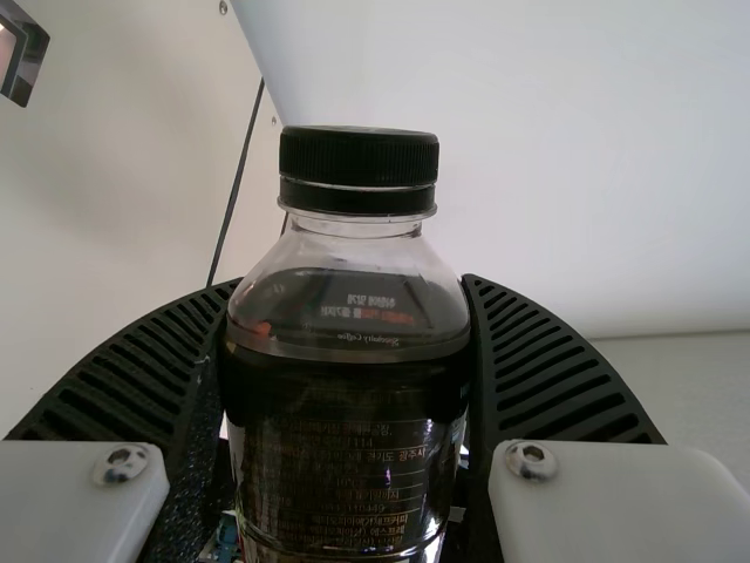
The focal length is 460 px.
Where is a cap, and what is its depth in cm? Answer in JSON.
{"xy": [353, 170], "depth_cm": 9.8}
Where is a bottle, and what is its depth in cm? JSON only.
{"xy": [345, 368], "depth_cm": 9.1}
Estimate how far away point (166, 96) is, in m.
0.454
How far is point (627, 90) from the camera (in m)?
0.596
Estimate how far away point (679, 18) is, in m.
0.496
